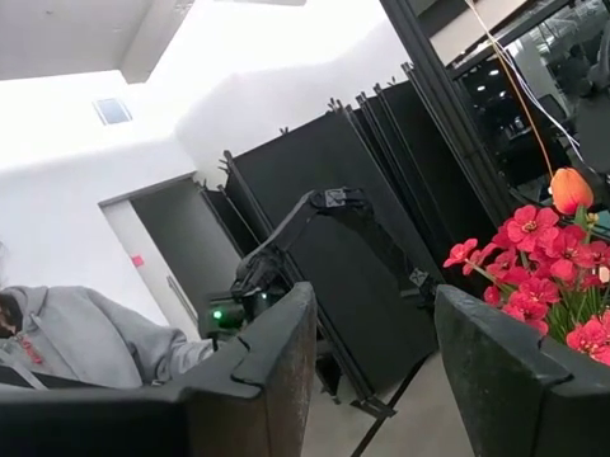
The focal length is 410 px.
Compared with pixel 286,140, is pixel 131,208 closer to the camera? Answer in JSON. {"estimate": false}
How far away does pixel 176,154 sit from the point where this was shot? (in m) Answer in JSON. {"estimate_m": 3.82}
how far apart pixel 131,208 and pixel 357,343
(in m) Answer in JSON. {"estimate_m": 2.24}
